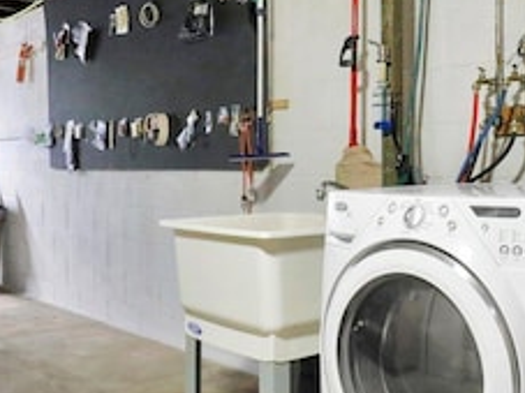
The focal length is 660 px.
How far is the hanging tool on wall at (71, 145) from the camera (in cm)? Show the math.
Opposite edges: (71, 120), (70, 171)
Actual size ≈ 33.5 cm
Size in the image = √((71 − 70)² + (171 − 120)²) = 51 px
Distance = focal length × actual size / size in the image = 660 × 33.5 / 51 = 433.5 cm
